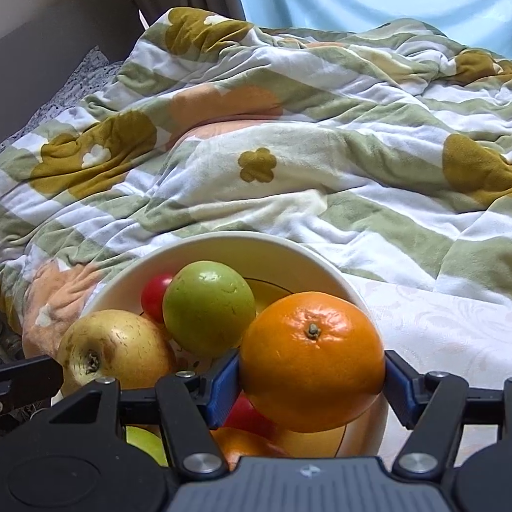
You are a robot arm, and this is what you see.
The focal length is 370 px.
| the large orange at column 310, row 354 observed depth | 11.7 centimeters |
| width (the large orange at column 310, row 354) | 5.1 centimeters |
